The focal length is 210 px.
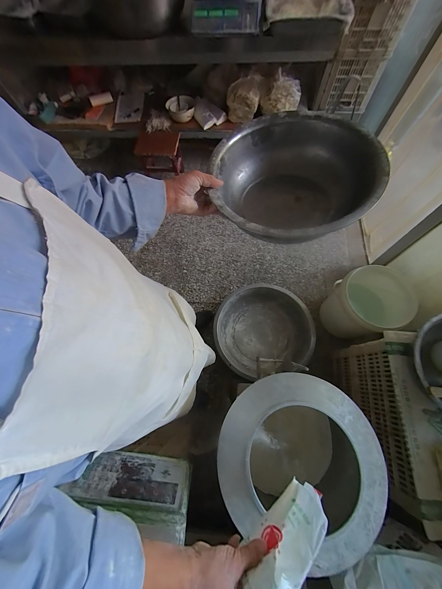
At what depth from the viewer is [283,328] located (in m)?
1.293

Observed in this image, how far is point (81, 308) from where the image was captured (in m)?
0.189

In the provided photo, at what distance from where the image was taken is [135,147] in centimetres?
175.5

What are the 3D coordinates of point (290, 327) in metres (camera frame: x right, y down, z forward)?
(0.408, 0.196, 1.268)

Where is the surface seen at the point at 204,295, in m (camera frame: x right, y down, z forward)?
(-0.106, 0.009, 1.423)

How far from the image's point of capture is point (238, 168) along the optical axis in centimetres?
53.5

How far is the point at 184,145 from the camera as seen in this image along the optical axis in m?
1.588

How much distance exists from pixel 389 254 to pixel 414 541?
124.0 centimetres

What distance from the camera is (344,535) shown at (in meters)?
0.413

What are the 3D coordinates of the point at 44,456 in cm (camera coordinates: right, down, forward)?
(-12.5, 11.5, 15.2)

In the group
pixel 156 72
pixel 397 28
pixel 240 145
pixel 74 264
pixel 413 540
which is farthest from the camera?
pixel 156 72

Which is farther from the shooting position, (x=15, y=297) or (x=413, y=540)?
(x=413, y=540)

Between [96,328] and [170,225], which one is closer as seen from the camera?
[96,328]

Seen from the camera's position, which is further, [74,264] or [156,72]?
[156,72]

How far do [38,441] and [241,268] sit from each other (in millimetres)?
1389

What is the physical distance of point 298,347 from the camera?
1.182 meters

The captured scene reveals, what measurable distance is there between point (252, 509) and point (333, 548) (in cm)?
16.0

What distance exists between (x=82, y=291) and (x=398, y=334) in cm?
87.4

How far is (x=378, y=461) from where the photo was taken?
0.457 metres

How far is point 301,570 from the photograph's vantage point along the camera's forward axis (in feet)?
0.935

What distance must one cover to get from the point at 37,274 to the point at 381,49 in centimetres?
179.5

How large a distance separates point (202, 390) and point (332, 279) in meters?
1.074

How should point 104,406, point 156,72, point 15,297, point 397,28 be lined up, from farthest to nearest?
point 156,72, point 397,28, point 104,406, point 15,297
